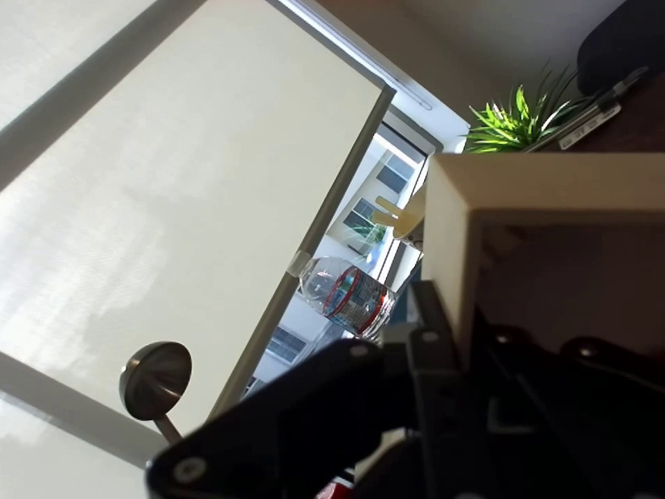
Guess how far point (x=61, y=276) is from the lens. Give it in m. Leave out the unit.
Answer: 1.20
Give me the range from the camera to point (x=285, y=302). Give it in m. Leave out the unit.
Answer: 1.40
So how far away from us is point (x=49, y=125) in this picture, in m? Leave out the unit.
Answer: 1.33
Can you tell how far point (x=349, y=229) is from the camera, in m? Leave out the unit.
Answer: 2.11
